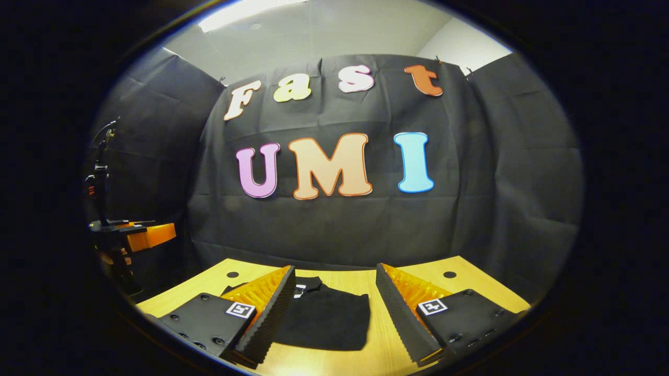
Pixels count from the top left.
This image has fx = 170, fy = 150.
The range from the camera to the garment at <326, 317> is 347 mm.
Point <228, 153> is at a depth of 834 mm.
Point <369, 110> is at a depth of 680 mm.
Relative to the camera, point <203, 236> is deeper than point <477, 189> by 303 mm.
